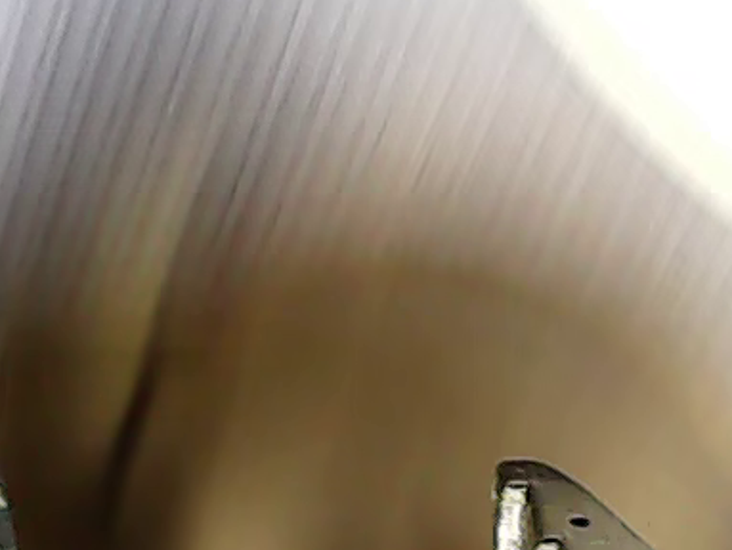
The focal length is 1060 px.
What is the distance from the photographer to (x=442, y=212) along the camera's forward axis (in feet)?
0.579

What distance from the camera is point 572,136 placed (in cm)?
17.3

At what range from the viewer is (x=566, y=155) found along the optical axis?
0.572 feet

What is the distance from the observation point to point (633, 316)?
17.8 cm
